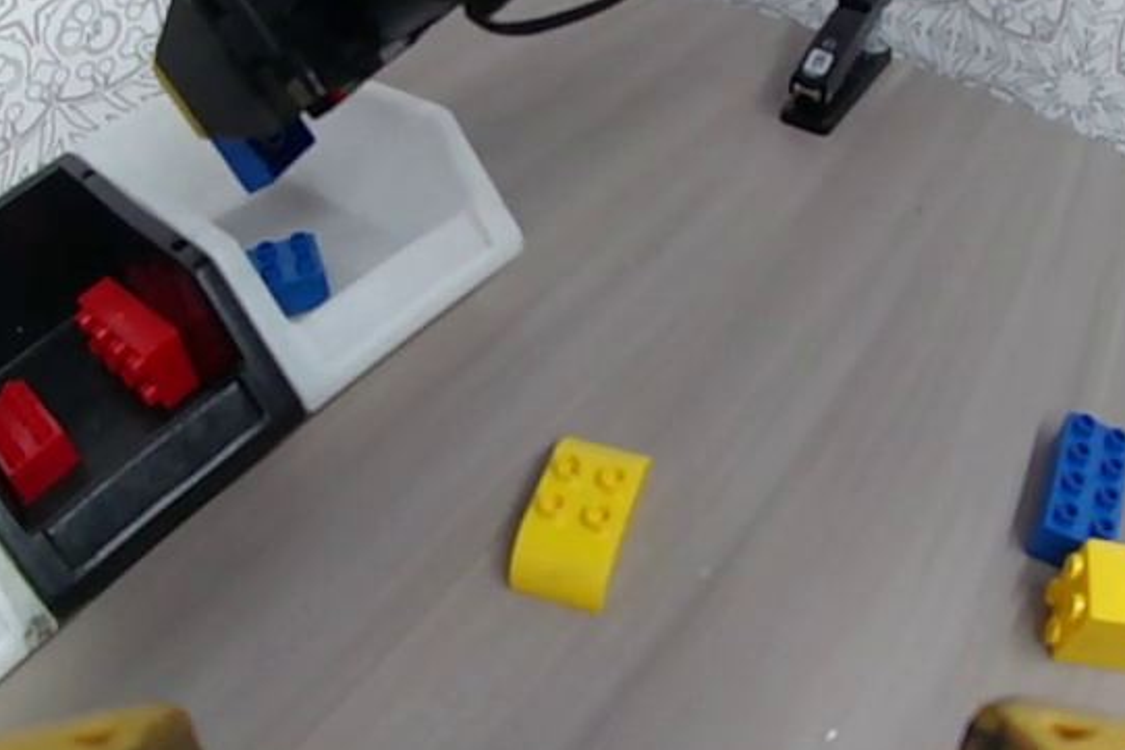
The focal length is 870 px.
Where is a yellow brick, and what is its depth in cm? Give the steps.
Position in the image: (571, 530)
Edges: (531, 507), (623, 537)
Size in the image = √((623 − 531)² + (537 − 507)²) = 97 px
Real size ≈ 3.2 cm
Distance from the camera = focal length × real size / size in the image = 870 × 3.2 / 97 = 28.7 cm
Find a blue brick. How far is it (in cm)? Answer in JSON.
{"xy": [1084, 501], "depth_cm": 27.3}
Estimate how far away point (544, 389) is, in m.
0.344
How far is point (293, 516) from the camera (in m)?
0.301
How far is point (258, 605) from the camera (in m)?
0.274
